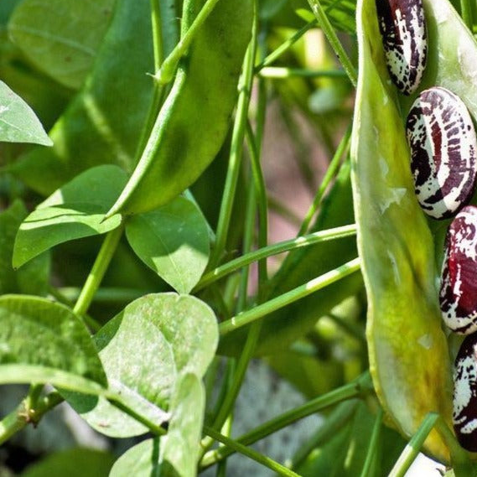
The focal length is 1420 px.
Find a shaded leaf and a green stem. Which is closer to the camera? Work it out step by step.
Shaded leaf: at (149, 359), depth: about 23.9 cm
Green stem: at (235, 152), depth: about 28.4 cm
Depths: 23.9 < 28.4
Answer: shaded leaf
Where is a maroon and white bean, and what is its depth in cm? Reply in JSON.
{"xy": [442, 152], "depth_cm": 24.6}
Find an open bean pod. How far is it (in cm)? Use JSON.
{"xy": [422, 236], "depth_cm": 24.8}
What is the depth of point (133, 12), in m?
0.318
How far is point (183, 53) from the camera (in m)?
0.261
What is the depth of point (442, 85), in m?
0.252
